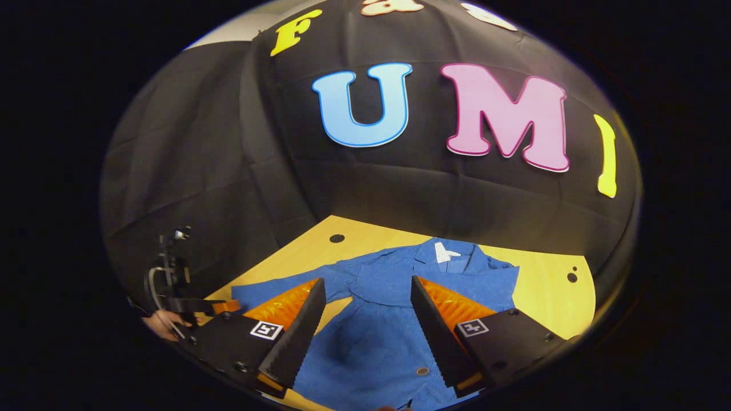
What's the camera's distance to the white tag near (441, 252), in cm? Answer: Approx. 51.6 cm.
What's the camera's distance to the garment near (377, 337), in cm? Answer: Approx. 27.0 cm.
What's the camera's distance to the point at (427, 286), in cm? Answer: Approx. 12.3 cm.
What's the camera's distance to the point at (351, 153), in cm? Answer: Approx. 57.7 cm.
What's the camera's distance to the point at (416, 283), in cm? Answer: Approx. 13.0 cm.
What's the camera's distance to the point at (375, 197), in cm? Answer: Approx. 63.8 cm.
